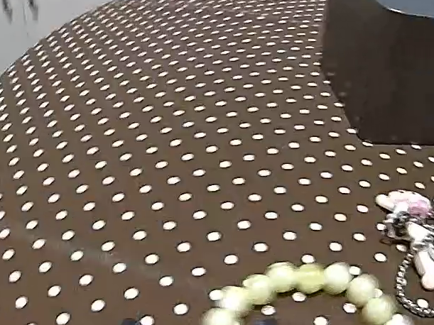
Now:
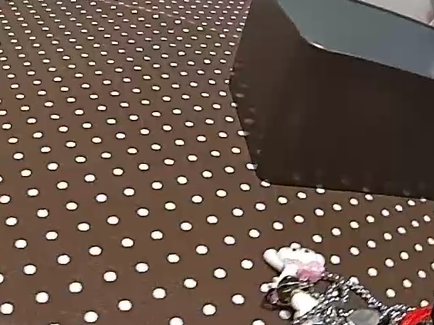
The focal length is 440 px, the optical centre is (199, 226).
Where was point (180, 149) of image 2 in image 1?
[286, 121]
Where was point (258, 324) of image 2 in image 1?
[380, 256]
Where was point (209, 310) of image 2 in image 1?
[335, 247]
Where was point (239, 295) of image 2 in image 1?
[359, 233]
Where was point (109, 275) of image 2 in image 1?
[243, 224]
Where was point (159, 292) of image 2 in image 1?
[289, 235]
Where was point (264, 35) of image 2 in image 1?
[347, 12]
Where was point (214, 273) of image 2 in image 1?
[335, 217]
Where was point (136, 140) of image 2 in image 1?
[246, 117]
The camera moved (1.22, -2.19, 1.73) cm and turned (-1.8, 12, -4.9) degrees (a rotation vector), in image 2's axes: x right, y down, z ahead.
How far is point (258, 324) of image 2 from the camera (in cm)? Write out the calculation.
In image 1: (380, 256)
Lens distortion: too large to triangulate
Depth by eye: about 14.2 cm
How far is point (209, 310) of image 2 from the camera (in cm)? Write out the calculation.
In image 1: (335, 247)
Lens distortion: too large to triangulate
Depth by eye: about 14.2 cm
